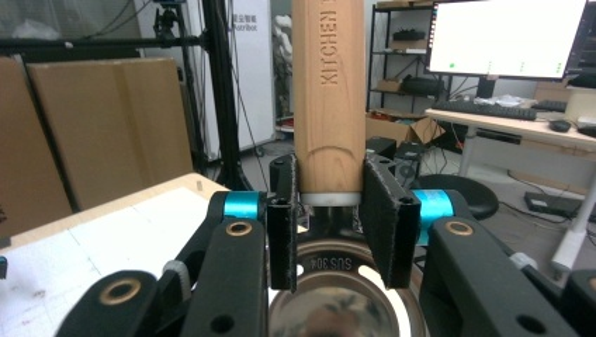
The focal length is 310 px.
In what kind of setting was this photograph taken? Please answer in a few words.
An indoor workshop or laboratory
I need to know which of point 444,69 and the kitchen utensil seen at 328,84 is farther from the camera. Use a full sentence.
Of point 444,69 and the kitchen utensil seen at 328,84, the one with the larger depth is point 444,69.
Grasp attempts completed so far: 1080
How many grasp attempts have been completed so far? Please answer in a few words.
1080 grasp attempts
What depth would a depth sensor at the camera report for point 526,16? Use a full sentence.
The scene depth at point 526,16 is 1.35 m.
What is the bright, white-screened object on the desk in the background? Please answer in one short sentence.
It is a computer monitor.
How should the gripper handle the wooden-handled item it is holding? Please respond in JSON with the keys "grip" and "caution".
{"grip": "Hold the handle firmly between both fingers and keep it upright.", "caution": "Move slowly so that the item does not slip or strike anything nearby."}
